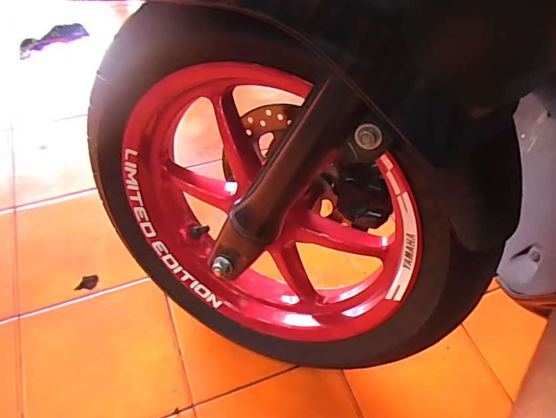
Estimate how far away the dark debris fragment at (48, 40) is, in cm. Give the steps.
Opposite edges: (19, 50), (84, 27)
True span ≈ 16.2 cm
Span in the image = √((84 - 19)² + (50 - 27)²) = 69 px
Focal length ≈ 420 px
Distance = focal length · true span / span in the image = 420 · 16.2 / 69 = 98.6 cm
